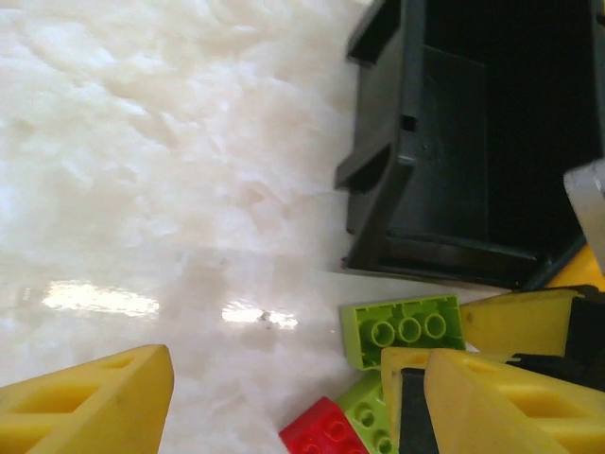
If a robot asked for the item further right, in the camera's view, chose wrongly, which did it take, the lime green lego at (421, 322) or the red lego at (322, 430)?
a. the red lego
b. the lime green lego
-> a
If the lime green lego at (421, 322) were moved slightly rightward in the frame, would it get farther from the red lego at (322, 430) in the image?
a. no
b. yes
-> b
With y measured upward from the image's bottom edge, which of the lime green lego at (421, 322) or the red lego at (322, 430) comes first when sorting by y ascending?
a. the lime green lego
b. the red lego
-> b
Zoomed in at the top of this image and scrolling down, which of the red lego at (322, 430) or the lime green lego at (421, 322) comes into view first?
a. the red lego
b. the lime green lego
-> b
